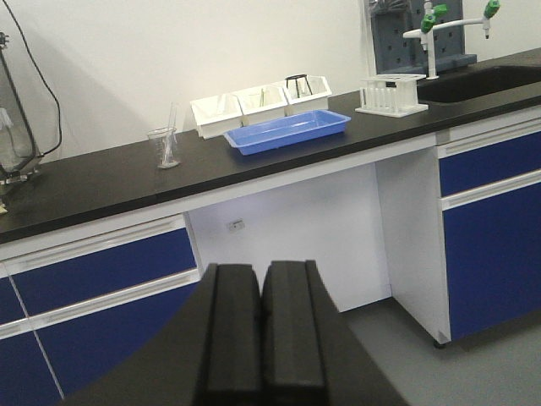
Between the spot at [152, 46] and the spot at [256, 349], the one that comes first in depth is the spot at [256, 349].
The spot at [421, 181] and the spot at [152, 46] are 41.6 inches apart.
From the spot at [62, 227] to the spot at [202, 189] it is 12.1 inches.
